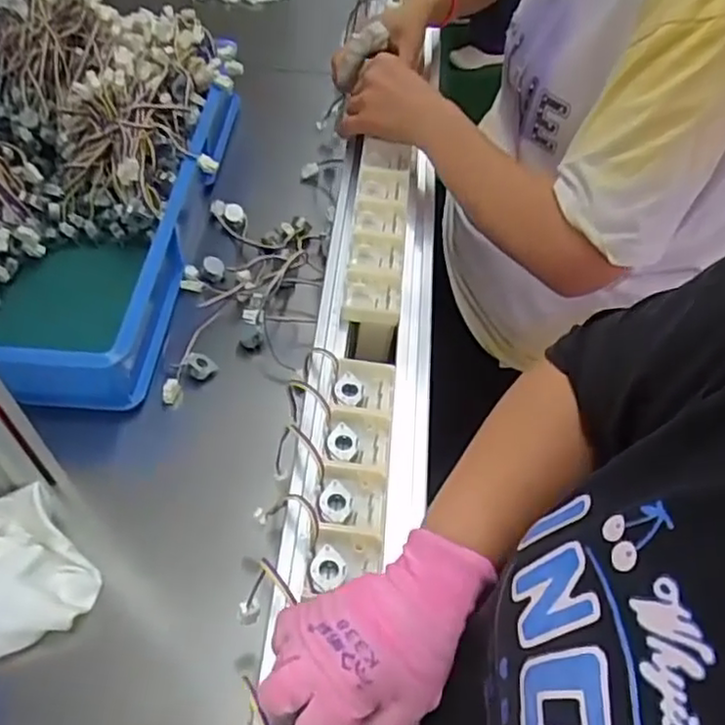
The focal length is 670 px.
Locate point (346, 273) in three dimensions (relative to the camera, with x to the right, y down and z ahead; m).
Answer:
(-0.015, -0.083, 0.635)

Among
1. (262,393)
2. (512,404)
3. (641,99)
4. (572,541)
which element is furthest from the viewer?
(262,393)

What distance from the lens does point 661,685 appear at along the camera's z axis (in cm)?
23.4

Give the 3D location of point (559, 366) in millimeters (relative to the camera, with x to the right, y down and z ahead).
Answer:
(127, 3, 433)

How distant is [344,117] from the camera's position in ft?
2.50

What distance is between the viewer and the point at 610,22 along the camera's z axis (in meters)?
0.61

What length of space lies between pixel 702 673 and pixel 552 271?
414mm

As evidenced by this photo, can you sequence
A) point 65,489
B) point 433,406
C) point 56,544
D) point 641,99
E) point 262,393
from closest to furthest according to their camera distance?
point 641,99
point 56,544
point 65,489
point 262,393
point 433,406

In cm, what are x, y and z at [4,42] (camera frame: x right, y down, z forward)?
(-47.9, -42.7, 91.8)

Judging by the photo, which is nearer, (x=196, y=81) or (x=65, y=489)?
(x=65, y=489)

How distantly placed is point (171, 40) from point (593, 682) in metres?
0.93

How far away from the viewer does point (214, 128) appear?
99.3cm

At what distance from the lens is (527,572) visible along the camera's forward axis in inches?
12.31

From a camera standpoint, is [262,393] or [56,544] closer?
[56,544]

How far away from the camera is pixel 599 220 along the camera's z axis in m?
0.55

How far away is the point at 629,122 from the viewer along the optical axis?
538 millimetres

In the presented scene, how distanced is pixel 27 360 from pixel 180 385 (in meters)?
0.16

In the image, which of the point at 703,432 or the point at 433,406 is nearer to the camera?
the point at 703,432

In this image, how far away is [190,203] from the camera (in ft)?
3.00

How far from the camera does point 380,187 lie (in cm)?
72.9

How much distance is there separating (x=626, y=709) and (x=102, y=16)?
1051 mm

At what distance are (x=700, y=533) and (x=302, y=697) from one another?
0.22 meters

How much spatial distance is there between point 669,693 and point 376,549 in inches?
10.19
